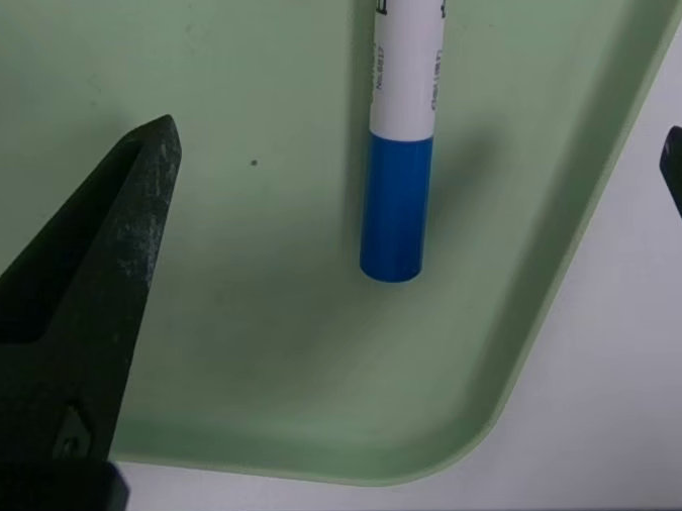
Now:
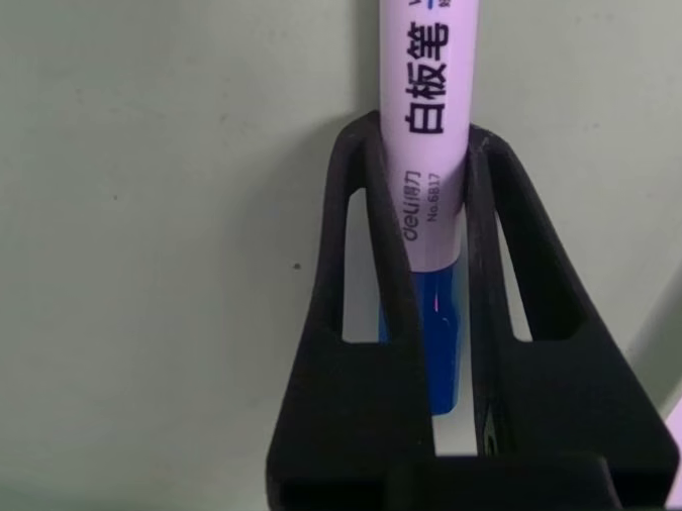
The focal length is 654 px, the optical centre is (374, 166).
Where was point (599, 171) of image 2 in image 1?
[498, 78]
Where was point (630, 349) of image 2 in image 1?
[535, 232]
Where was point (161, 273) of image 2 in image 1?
hidden
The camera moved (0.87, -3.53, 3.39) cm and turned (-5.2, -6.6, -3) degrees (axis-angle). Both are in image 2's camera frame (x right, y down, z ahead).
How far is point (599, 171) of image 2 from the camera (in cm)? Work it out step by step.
Same point in image 1: (498, 78)
Lens distortion: small
With the camera's turn undone = (498, 78) rotated by (5.2, 6.6, 3) degrees = (587, 22)
Disparity in y = 22 - 171 = -149 px
Pixels from centre = 22 - 166 = -144 px
Depth = (focal length * move down - pixels from centre * move ahead) / disparity = (654 * (-3.53) - (-144) * 3.39) / (-149) = (-2308.62 - (-488.16)) / (-149) = -1820.46 / (-149) = 12.2 cm
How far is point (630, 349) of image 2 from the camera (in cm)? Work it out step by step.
Same point in image 1: (535, 232)
Lens distortion: small
With the camera's turn undone = (535, 232) rotated by (5.2, 6.6, 3) degrees = (614, 184)
Disparity in y = 184 - 349 = -165 px
Pixels from centre = 184 - 166 = 18 px
Depth = (focal length * move down - pixels from centre * move ahead) / disparity = (654 * (-3.53) - 18 * 3.39) / (-165) = (-2308.62 - 61.02) / (-165) = -2369.64 / (-165) = 14.4 cm
